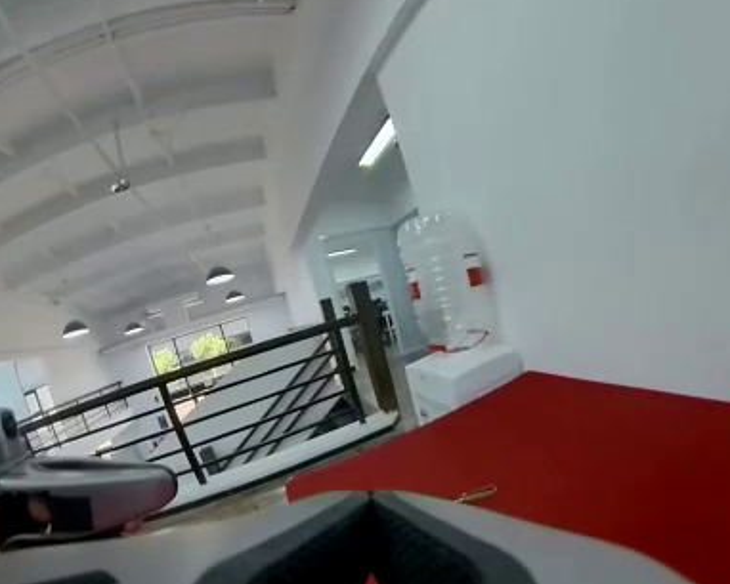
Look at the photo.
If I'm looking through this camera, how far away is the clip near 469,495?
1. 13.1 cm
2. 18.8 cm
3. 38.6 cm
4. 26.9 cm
3
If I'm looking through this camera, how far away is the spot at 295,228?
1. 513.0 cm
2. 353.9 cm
2
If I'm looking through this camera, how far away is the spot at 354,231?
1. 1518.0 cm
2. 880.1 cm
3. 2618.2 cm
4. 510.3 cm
4
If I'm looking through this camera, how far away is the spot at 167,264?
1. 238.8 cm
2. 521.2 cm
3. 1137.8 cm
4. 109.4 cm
2
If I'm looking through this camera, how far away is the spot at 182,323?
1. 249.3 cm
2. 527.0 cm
2
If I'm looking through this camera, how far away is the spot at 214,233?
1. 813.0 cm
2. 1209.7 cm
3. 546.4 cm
3
